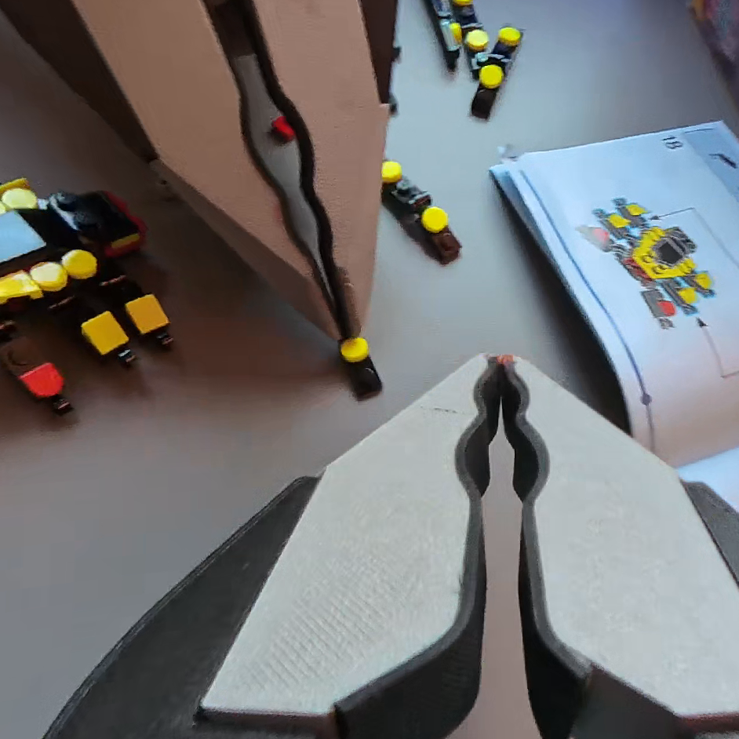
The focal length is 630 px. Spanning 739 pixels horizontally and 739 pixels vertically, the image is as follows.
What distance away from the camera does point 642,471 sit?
9.0 centimetres

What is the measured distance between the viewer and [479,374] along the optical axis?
0.401ft

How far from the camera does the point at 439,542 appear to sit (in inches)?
3.26

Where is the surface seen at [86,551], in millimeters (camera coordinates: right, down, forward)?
(-70, 50, 182)

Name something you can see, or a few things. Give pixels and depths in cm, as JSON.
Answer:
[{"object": "open instruction booklet", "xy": [729, 321], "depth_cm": 18.2}]

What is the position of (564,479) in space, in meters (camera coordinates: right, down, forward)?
(0.030, 0.017, 0.091)

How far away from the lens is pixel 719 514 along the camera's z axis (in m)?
0.079

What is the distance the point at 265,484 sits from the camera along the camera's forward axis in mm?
188

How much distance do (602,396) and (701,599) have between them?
13.3cm

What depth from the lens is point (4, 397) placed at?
0.666ft

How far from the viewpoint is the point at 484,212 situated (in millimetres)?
226

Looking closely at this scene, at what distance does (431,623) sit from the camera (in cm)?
7.1
